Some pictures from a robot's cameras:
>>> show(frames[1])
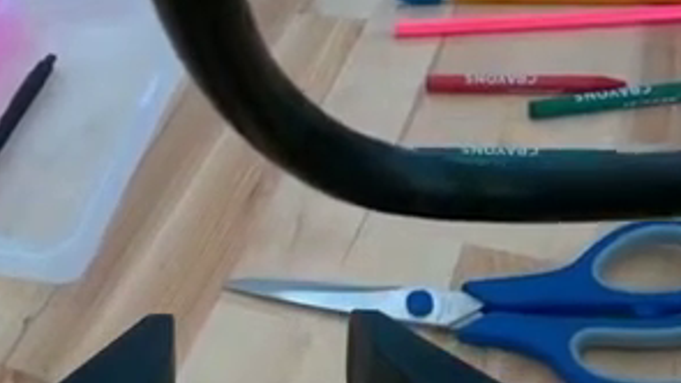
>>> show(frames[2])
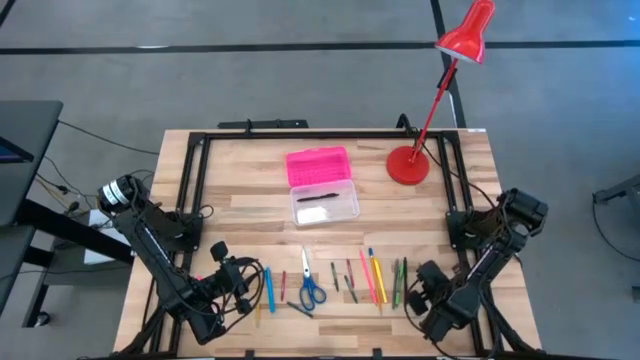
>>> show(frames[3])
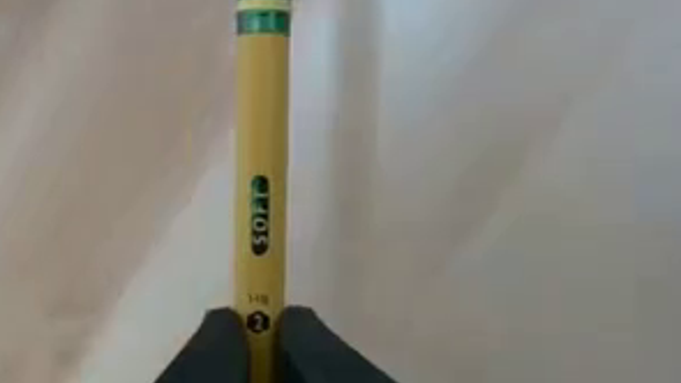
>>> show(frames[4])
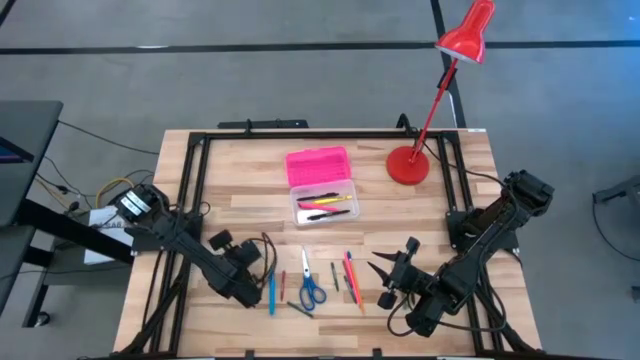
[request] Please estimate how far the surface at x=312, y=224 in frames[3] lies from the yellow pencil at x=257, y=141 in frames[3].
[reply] 0.037 m
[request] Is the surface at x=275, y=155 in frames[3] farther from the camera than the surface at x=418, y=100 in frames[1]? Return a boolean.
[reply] False
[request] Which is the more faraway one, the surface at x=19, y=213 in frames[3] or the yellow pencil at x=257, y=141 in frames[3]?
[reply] The surface at x=19, y=213 in frames[3]
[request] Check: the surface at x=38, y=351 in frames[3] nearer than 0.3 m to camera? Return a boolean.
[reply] True
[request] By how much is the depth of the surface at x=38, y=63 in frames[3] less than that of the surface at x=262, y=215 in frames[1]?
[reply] 0.195 m
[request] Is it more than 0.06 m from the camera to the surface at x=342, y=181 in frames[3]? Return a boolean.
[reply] True
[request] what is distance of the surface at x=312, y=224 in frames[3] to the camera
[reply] 0.132 m
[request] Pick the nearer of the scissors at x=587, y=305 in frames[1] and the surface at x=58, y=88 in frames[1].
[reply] The scissors at x=587, y=305 in frames[1]
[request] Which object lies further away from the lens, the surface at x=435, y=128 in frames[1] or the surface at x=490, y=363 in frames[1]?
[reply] The surface at x=435, y=128 in frames[1]
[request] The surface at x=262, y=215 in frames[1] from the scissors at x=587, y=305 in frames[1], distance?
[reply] 0.138 m
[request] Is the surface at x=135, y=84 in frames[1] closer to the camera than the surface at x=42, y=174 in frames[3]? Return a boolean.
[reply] False
